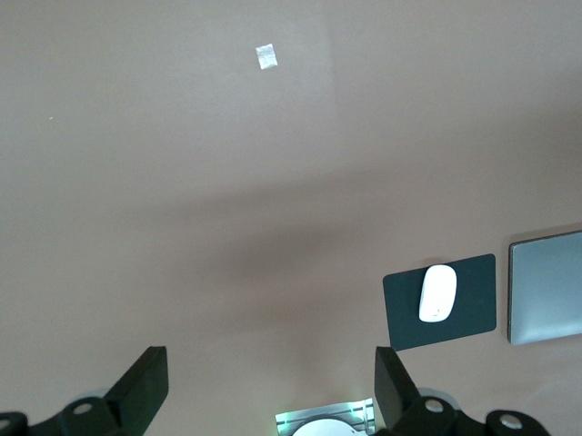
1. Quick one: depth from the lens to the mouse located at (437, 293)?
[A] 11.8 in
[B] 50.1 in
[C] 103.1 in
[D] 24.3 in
[D] 24.3 in
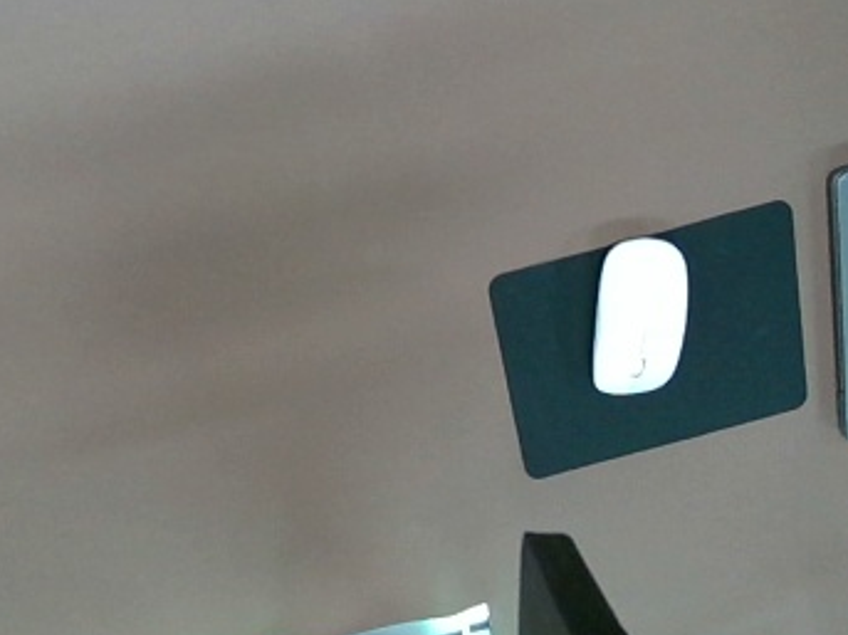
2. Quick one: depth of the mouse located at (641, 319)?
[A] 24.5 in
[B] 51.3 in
[A] 24.5 in
